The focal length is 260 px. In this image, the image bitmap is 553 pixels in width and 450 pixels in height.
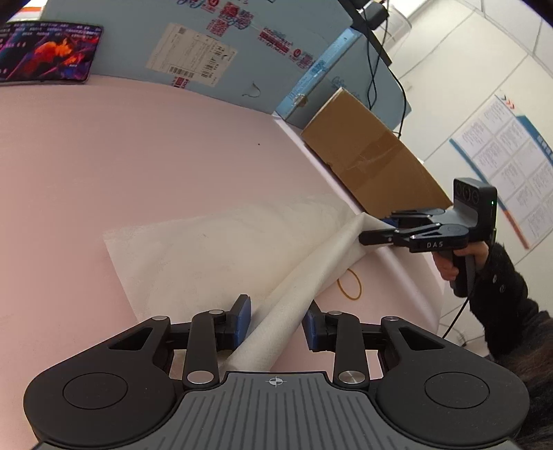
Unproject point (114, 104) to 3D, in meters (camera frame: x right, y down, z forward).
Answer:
(-0.177, -0.147, 0.211)

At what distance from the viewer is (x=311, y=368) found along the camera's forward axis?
172 millimetres

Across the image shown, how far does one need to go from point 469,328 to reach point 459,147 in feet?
5.171

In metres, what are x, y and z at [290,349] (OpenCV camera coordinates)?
(0.009, 0.077, 0.171)

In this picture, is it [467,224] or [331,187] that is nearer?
[467,224]

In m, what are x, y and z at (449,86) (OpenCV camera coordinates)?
(1.510, -1.345, 1.586)

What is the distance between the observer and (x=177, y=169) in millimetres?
217

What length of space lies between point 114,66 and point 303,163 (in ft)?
1.124

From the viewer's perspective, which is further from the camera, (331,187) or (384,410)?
(331,187)

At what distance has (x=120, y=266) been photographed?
0.128 metres

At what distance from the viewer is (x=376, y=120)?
0.417 metres

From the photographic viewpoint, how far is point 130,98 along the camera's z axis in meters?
0.234

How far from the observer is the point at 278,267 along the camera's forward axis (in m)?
0.215

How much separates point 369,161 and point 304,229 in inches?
10.17

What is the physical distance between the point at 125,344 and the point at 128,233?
94mm

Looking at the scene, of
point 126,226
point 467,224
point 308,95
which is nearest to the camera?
point 126,226

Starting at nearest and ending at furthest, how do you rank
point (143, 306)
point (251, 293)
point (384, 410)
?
point (384, 410) → point (143, 306) → point (251, 293)

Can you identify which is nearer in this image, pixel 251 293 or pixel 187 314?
pixel 187 314

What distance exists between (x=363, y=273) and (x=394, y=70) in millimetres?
2448

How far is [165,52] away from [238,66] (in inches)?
5.23

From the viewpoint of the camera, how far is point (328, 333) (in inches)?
3.92

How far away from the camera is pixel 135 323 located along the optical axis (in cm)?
11.7

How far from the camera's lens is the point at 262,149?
36.4 centimetres
